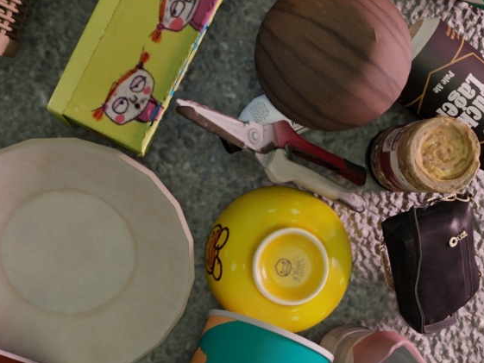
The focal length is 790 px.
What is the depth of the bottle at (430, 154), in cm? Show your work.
Opposite edges: (366, 153), (480, 153)
Physical size: about 8.8 cm
Size in pixels = 480 - 366 = 114 px
Distance = focal length * physical size / size in pixels = 790 * 8.8 / 114 = 61.0 cm
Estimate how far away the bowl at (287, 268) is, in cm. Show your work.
Opposite edges: (204, 259), (352, 259)
Physical size: about 11.4 cm
Size in pixels = 352 - 204 = 148 px
Distance = focal length * physical size / size in pixels = 790 * 11.4 / 148 = 60.9 cm
